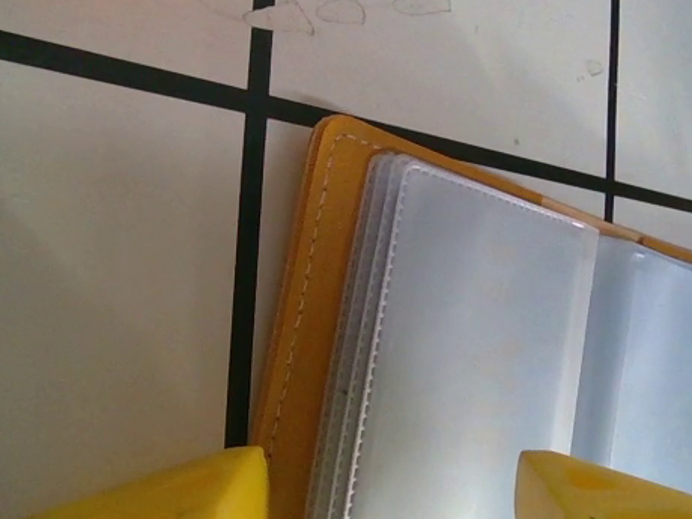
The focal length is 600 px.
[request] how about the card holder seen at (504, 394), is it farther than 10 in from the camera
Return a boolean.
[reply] false
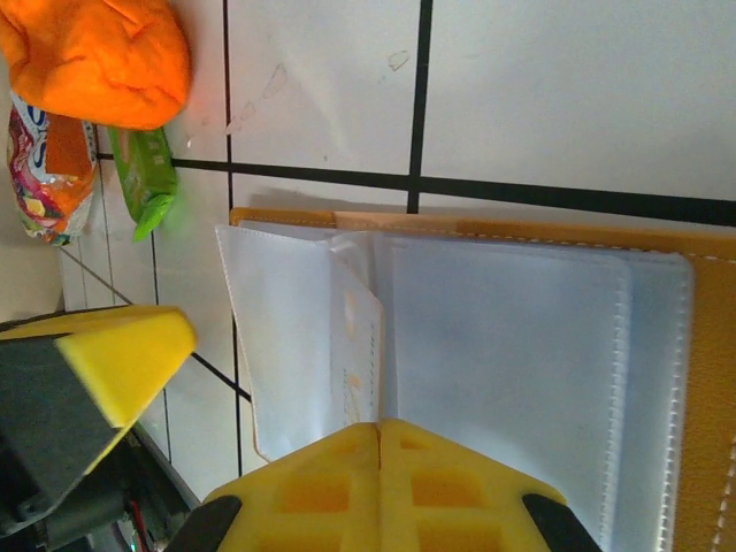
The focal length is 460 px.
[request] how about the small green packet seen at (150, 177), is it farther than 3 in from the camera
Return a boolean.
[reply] true
